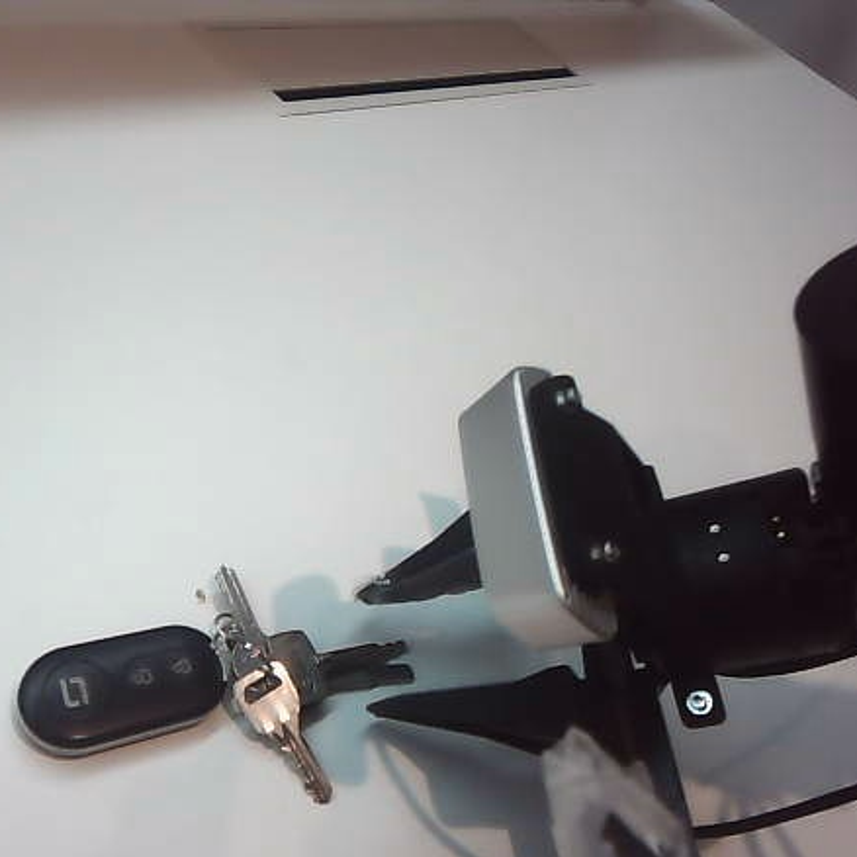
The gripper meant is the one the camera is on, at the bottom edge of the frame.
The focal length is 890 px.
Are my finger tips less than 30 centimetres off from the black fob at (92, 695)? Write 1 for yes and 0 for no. 1
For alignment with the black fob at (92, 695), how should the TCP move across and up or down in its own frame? 6.0 centimetres left, 11.9 centimetres down
